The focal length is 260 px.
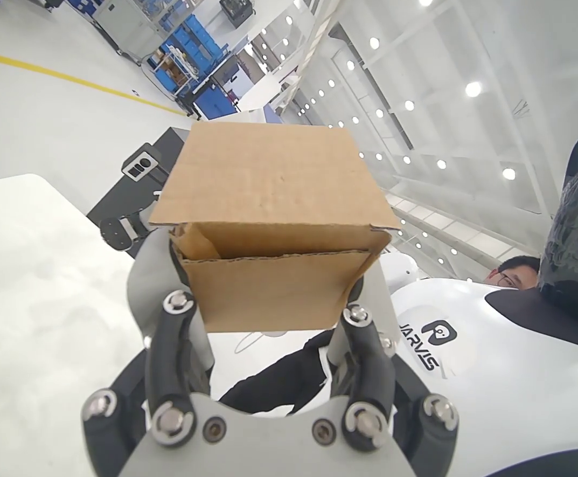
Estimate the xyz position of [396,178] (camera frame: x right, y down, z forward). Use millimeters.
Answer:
(3928, -2180, 9758)

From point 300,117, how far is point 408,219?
200.70 inches

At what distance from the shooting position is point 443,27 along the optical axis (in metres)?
5.630

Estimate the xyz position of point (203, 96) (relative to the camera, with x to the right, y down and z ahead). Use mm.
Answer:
(-2321, -3856, 6906)

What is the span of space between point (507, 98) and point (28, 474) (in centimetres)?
812.9

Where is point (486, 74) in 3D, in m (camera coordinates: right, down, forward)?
(4.231, -3.526, 5.611)

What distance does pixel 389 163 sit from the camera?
961.5 centimetres

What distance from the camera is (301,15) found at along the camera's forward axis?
24.986 feet

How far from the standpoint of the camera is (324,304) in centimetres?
13.1

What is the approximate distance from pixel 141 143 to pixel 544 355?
365.0cm

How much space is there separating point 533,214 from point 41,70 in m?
10.033

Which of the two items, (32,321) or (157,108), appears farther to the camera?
(157,108)

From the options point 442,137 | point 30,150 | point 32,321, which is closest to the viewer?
point 32,321

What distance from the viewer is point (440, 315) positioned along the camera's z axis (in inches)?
12.31

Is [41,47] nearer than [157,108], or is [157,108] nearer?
[41,47]

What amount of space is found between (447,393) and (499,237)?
32.547 ft

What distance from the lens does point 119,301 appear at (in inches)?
23.39

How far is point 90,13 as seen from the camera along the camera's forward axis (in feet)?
14.574

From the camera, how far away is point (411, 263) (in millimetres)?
519

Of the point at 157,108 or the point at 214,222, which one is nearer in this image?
the point at 214,222

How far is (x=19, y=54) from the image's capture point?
6.251 feet

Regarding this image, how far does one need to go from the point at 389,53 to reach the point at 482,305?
28.485 feet

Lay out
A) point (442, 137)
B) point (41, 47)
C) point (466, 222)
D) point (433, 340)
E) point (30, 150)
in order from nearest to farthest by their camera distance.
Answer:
point (433, 340), point (30, 150), point (41, 47), point (442, 137), point (466, 222)
